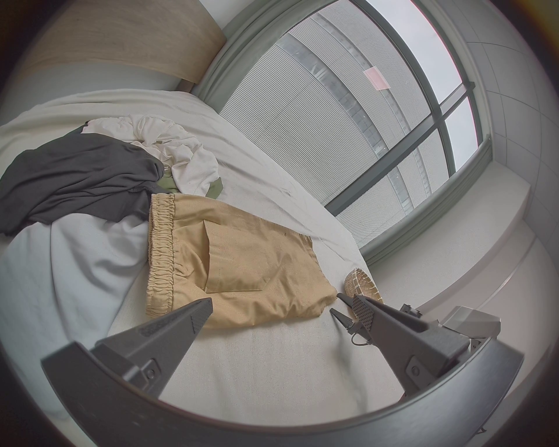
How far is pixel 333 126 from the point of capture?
1059 mm

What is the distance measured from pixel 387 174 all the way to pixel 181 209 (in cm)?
157.2

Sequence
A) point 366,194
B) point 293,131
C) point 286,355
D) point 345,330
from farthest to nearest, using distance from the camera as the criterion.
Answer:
point 366,194, point 293,131, point 345,330, point 286,355

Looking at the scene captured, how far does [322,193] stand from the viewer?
1421 mm

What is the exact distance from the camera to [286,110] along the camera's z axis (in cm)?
97.8

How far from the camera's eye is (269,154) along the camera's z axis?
1.158 m

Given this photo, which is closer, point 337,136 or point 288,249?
point 288,249

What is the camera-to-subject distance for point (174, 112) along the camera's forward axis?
17.38 inches

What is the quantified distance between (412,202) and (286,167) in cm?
150.3

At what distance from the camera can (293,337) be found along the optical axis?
254 mm

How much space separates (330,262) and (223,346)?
1.737 ft

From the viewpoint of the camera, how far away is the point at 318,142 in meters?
1.133

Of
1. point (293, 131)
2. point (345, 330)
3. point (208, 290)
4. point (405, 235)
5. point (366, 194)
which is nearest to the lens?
point (208, 290)

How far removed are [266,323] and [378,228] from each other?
178.7cm

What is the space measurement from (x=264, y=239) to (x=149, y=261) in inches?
9.13

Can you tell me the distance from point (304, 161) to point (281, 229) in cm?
98.7

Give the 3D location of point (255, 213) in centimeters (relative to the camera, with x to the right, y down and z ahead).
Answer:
(-6.9, -3.1, 44.0)

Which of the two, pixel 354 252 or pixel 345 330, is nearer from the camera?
pixel 345 330

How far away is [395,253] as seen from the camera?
5.345ft

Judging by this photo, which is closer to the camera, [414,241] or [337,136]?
[337,136]

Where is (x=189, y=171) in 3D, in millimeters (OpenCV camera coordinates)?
(-193, -114, 285)

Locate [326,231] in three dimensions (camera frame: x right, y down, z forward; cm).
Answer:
(26.8, 4.4, 83.2)

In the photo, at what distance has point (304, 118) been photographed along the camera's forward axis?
1.018 meters
